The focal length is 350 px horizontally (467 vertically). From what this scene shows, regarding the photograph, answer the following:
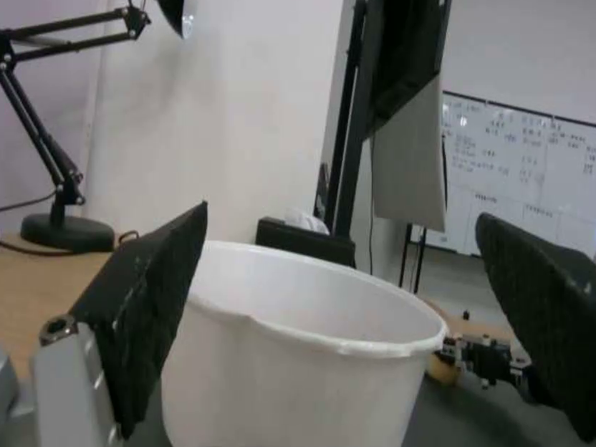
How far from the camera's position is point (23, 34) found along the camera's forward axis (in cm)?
63.3

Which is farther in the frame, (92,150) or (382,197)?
(382,197)

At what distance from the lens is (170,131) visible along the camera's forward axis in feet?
2.724

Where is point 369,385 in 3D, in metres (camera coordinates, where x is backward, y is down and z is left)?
(-0.197, 0.069, -0.041)

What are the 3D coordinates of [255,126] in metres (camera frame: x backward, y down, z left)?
(-0.827, -0.173, 0.099)

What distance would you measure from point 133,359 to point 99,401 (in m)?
0.014

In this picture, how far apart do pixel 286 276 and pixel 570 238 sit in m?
3.247

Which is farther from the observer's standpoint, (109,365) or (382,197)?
(382,197)

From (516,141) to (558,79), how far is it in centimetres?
53.0

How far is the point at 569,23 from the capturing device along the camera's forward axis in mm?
2688

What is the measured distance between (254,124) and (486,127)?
98.64 inches

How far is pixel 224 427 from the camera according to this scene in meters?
0.205

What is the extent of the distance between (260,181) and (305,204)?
11.5 cm

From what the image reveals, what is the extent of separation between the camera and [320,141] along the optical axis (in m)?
0.829

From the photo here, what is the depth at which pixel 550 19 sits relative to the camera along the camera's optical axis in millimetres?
2695

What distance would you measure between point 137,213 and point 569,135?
126.03 inches

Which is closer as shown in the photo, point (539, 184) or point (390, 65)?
point (390, 65)

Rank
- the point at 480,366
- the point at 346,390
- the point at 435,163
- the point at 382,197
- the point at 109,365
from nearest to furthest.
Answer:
1. the point at 109,365
2. the point at 346,390
3. the point at 480,366
4. the point at 435,163
5. the point at 382,197

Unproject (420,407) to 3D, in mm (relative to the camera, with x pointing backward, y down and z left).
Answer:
(-363, 147, -131)

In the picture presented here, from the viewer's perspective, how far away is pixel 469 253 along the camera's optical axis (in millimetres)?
2785

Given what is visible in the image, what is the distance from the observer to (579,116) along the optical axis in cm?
271.4

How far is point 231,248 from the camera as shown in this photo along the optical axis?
37.4 cm

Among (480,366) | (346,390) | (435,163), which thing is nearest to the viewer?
(346,390)
